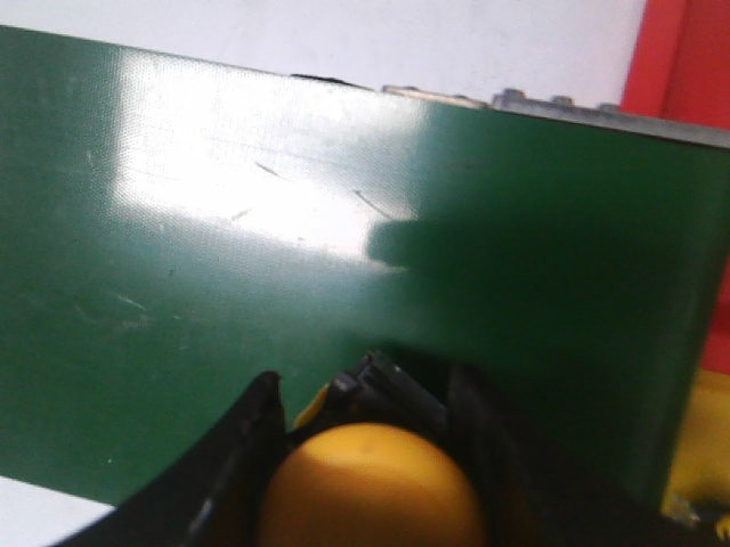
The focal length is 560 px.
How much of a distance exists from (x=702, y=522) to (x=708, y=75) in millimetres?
166

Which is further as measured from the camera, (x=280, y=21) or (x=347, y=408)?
(x=280, y=21)

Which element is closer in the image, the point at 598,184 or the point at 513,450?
the point at 513,450

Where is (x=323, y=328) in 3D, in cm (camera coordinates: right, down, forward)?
(-1.2, 2.1, 17.5)

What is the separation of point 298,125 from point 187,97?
0.04 meters

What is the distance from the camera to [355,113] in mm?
170

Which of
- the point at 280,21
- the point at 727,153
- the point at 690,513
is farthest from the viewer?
the point at 280,21

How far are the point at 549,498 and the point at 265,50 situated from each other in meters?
0.22

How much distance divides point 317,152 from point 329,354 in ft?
0.21

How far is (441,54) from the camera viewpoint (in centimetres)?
23.3

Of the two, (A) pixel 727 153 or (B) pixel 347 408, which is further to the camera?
(A) pixel 727 153

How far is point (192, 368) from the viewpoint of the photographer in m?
0.18

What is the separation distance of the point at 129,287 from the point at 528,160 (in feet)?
0.43

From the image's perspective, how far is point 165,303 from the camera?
181 millimetres

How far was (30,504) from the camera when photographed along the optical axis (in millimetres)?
267

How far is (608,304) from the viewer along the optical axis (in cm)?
16.5

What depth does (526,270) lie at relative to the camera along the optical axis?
167 millimetres

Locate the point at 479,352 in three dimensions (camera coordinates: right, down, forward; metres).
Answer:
(0.036, 0.028, 0.170)

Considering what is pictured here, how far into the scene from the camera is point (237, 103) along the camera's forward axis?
0.17m

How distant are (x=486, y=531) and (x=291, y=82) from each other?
5.28 inches

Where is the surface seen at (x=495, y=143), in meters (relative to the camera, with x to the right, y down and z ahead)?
(0.040, -0.035, 0.166)

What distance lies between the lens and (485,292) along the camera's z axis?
16.9 centimetres

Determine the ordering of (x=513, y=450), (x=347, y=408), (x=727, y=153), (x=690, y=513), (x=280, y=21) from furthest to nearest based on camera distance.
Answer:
1. (x=280, y=21)
2. (x=690, y=513)
3. (x=727, y=153)
4. (x=347, y=408)
5. (x=513, y=450)
